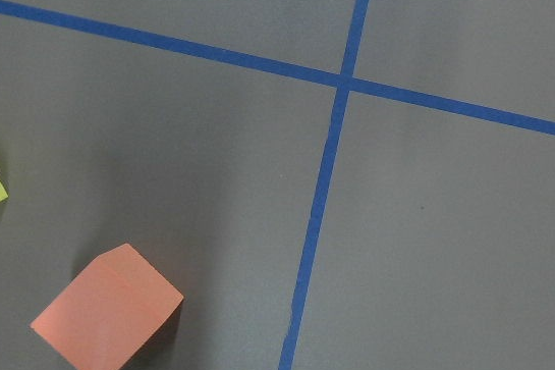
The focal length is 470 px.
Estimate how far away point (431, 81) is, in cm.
36.8
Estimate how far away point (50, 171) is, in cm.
35.0
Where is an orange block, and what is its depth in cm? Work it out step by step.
Location: (106, 314)
Endpoints: (74, 279), (142, 346)
Size in pixels = √((142 - 74)² + (346 - 279)²) = 95 px
True size ≈ 5.6 cm
Depth = focal length · true size / size in pixels = 470 · 5.6 / 95 = 27.7 cm
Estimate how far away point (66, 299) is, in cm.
27.3
